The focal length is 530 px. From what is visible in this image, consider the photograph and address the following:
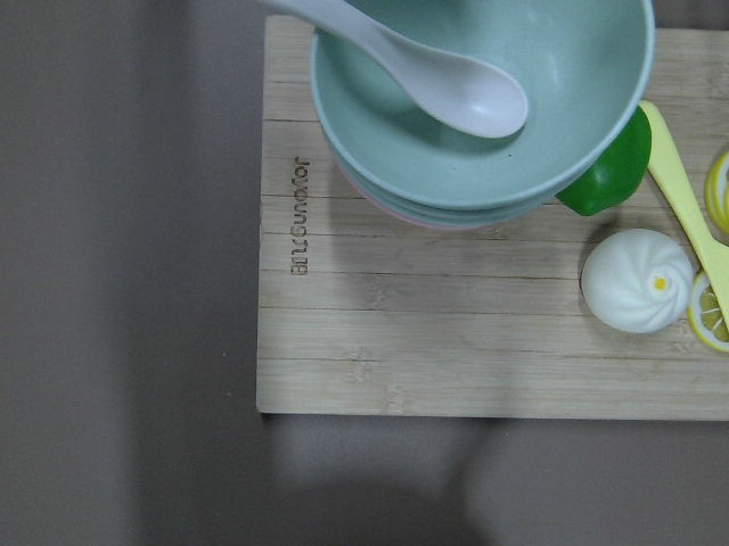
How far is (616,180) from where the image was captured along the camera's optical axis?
0.913ft

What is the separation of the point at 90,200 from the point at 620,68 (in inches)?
11.84

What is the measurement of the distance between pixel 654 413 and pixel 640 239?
11.2 cm

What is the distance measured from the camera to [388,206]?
0.799 ft

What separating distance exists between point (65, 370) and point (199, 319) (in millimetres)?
91

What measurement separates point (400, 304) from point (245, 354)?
10.2 centimetres

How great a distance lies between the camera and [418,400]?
323 millimetres

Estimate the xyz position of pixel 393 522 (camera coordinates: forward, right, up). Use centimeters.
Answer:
(33.3, 1.7, -15.9)

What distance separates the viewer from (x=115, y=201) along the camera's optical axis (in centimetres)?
32.8

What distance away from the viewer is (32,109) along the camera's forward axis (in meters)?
0.327

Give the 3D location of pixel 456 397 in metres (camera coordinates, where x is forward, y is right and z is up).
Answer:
(0.323, 0.055, -0.078)

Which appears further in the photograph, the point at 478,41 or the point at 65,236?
the point at 65,236

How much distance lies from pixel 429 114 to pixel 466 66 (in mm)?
31

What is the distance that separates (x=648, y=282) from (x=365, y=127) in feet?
0.578

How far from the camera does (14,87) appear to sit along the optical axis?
32.7 cm

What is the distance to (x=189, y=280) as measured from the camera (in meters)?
0.329

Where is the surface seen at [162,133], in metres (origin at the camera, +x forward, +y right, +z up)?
(0.328, -0.127, 0.086)

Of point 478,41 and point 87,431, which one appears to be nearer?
point 478,41

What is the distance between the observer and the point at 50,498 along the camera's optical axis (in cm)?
33.2

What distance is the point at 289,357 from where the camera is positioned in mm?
322
